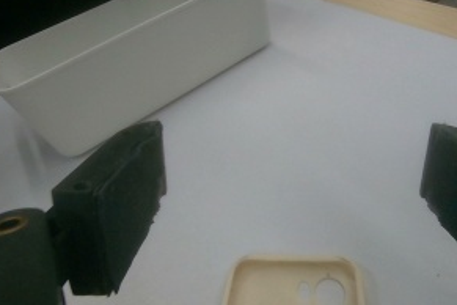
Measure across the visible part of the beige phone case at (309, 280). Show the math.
True size ≈ 8.1 cm
Endpoints: (228, 280), (361, 280)
Apparent size = 361 - 228 = 133 px
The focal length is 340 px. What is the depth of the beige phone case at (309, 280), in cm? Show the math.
Distance from the camera = focal length * true size / apparent size = 340 * 8.1 / 133 = 20.7 cm
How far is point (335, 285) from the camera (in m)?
0.205
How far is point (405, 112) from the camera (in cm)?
29.8
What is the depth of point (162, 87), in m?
0.350
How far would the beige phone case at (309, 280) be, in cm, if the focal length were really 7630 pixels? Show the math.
Distance from the camera = focal length * true size / apparent size = 7630 * 8.1 / 133 = 464.7 cm
